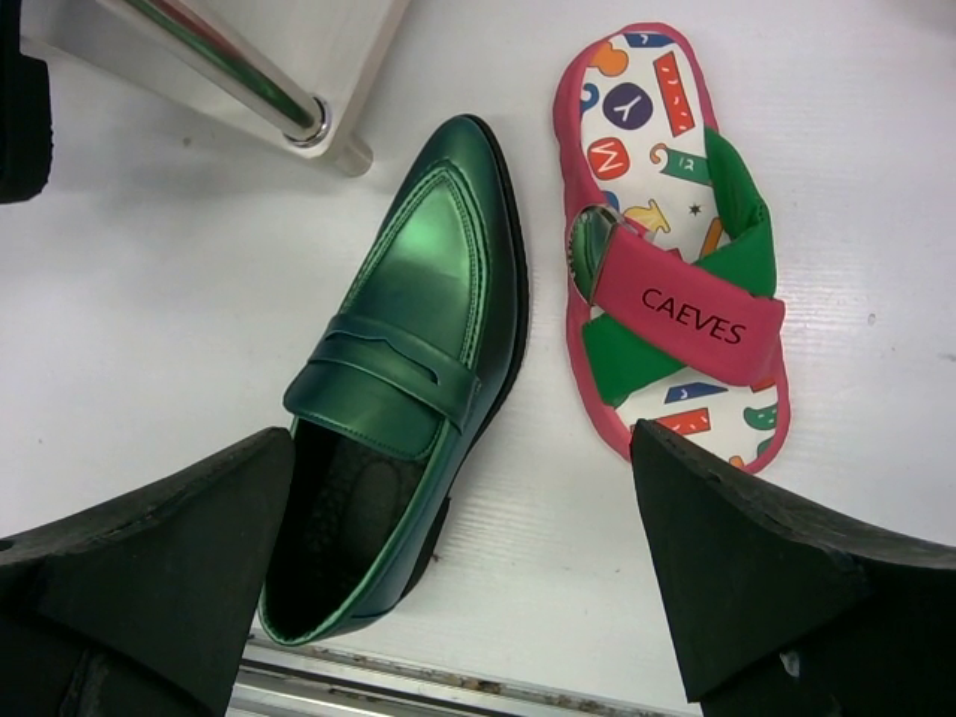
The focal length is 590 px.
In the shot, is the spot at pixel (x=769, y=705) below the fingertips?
yes
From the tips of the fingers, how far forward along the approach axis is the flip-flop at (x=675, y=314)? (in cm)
10 centimeters
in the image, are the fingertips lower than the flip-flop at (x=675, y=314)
yes
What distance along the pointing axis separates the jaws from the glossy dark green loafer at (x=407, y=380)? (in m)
0.10 meters
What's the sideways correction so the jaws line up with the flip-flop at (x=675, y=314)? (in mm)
93 millimeters to the right
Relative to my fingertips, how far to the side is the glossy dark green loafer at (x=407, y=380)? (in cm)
3 centimeters to the left
